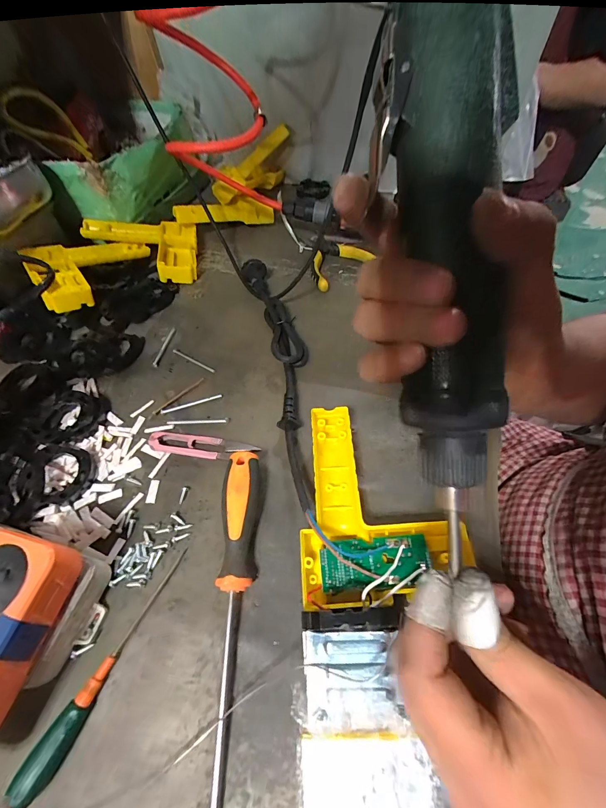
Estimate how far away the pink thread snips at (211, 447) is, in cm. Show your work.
Edges: (148, 438), (257, 454)
Actual size ≈ 10.3 cm
Size in the image = √((257 - 148)² + (454 - 438)²) = 110 px
Focal length ≈ 330 px
Distance from the camera = focal length · actual size / size in the image = 330 · 10.3 / 110 = 30.9 cm
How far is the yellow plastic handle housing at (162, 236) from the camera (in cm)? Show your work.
Edges: (80, 233), (197, 235)
Actual size ≈ 16.5 cm
Size in the image = √((197 - 80)² + (235 - 233)²) = 117 px
Distance from the camera = focal length · actual size / size in the image = 330 · 16.5 / 117 = 46.5 cm
